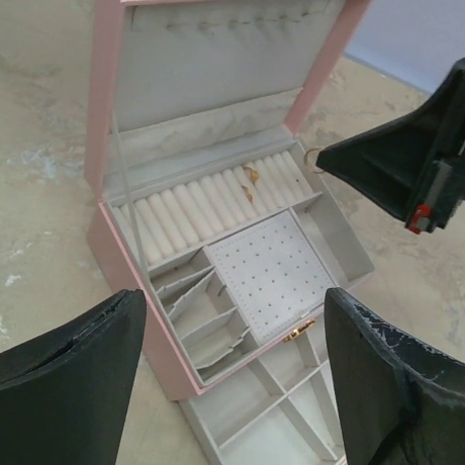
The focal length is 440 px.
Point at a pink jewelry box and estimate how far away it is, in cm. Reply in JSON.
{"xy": [229, 238], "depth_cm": 39.5}
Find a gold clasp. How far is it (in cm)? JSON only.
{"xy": [301, 329], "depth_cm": 38.8}
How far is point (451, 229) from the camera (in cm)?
67.3
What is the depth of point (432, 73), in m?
0.802
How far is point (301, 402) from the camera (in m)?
0.435
